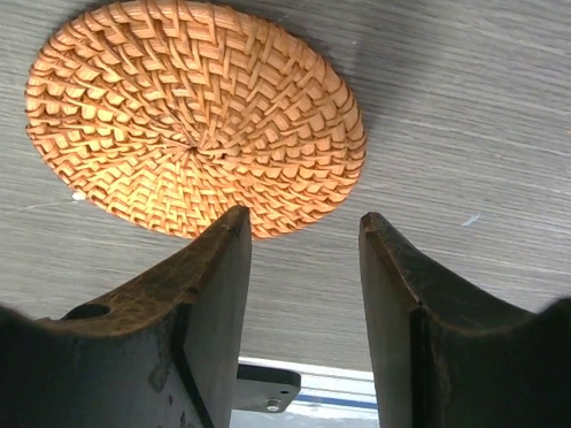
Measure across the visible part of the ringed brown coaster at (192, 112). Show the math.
Real span: about 10.1 cm
Edges: (27, 97), (364, 143)
Apparent span = sqrt((364 - 27)^2 + (143 - 97)^2) = 340 px
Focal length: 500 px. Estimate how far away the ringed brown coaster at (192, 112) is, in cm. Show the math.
Distance = focal length * real span / apparent span = 500 * 10.1 / 340 = 14.9 cm
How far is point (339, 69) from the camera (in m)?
0.14
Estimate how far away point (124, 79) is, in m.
0.14
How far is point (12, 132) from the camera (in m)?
0.17
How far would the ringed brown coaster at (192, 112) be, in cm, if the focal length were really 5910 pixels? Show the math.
Distance = focal length * real span / apparent span = 5910 * 10.1 / 340 = 175.6 cm
